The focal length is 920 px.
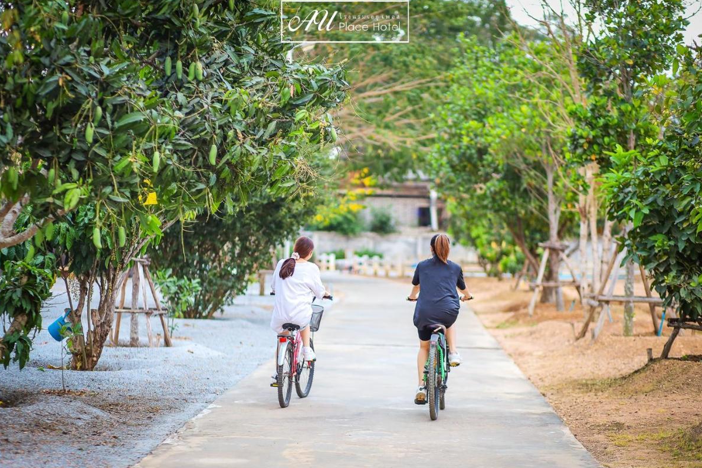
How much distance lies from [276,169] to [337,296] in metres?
22.0

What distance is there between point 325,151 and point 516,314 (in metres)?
6.50

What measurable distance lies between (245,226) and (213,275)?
117 centimetres

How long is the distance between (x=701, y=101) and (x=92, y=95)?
17.0ft

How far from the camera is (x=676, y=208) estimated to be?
9.68m

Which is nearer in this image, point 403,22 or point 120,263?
point 120,263

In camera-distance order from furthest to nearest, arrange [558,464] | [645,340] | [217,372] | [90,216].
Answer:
1. [645,340]
2. [217,372]
3. [90,216]
4. [558,464]

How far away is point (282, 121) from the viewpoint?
24.7ft

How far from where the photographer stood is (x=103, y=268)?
428 inches

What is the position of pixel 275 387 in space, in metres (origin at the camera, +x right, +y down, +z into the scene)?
(-0.87, 1.76, 10.52)

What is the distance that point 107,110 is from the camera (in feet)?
19.9

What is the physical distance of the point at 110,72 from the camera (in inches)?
238

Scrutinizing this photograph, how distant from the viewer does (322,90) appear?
7.65 meters

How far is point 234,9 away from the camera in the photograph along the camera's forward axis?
7664 mm

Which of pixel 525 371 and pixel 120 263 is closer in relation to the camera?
pixel 120 263

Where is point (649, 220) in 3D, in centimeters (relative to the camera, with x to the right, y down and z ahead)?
(347, -16, 1071)

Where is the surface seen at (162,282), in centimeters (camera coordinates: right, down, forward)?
(-325, 83, 1585)

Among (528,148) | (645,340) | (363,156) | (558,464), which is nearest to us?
(558,464)

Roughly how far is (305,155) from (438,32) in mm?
19762

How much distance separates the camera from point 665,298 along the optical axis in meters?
11.3

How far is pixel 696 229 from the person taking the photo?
34.0 ft

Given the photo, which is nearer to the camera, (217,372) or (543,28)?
(217,372)

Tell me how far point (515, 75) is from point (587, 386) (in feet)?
26.2
